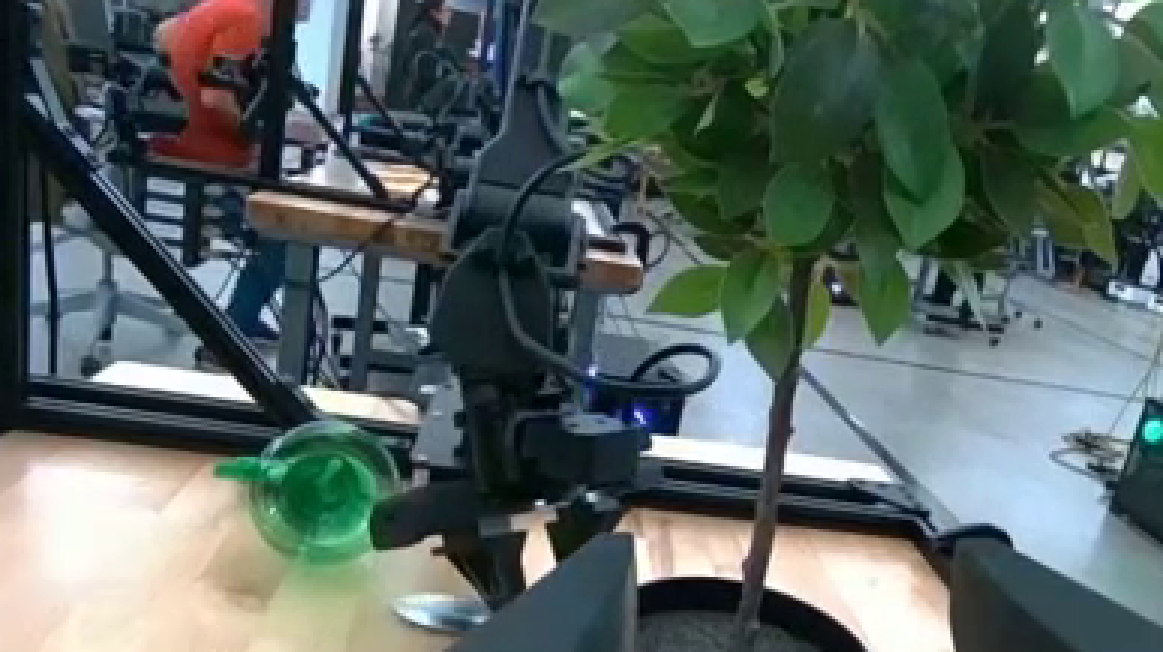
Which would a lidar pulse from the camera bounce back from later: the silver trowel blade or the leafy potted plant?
the silver trowel blade
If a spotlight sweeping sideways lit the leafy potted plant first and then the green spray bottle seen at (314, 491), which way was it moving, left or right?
left
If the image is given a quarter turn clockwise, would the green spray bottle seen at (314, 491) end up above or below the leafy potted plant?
above
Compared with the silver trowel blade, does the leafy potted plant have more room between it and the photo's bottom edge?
yes
